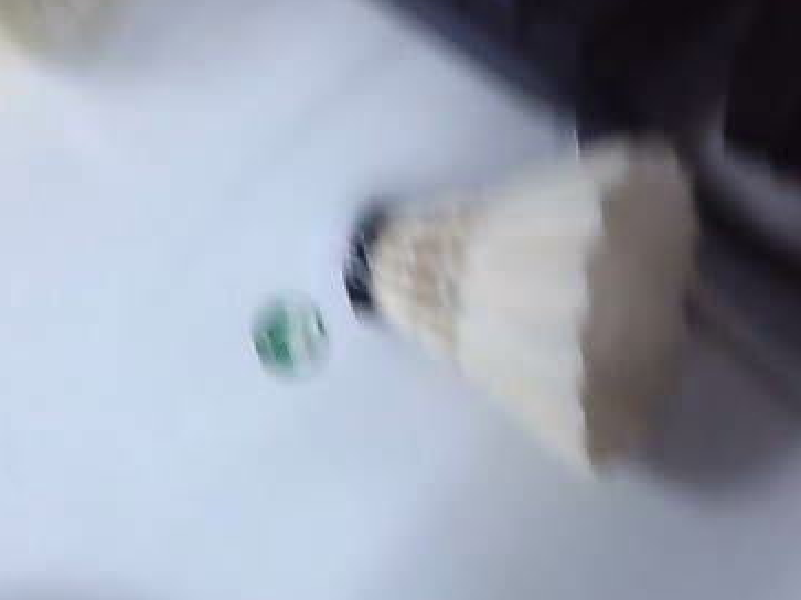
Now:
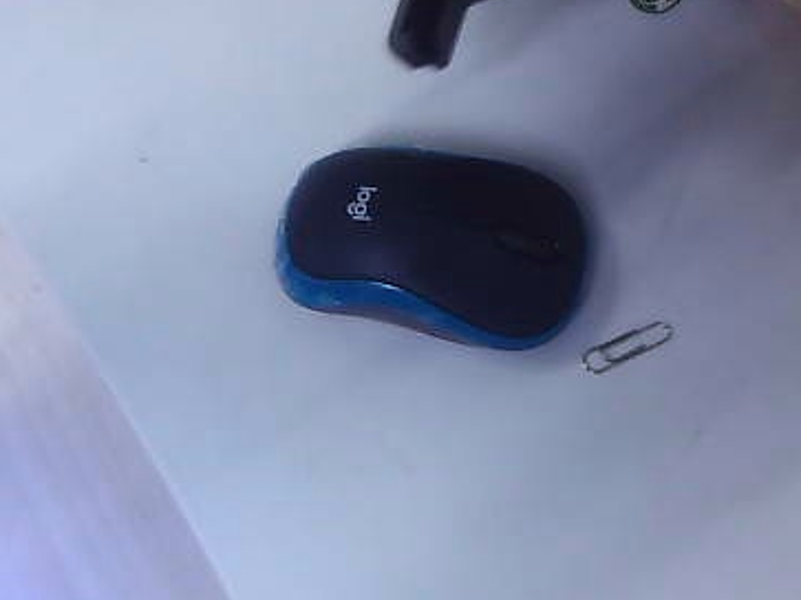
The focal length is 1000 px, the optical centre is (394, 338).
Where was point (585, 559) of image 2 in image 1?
out of view
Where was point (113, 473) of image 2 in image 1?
out of view
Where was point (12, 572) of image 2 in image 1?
out of view
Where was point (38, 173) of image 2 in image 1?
out of view
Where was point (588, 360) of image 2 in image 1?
out of view
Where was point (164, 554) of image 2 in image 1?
out of view
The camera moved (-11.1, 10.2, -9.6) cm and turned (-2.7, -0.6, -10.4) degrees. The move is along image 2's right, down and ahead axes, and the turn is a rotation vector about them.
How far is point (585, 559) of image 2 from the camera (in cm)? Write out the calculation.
Match in image 1: out of view, so can't triangulate
Estimated depth ≈ 29.0 cm
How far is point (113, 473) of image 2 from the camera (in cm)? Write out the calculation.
Match in image 1: out of view, so can't triangulate
Estimated depth ≈ 38.0 cm
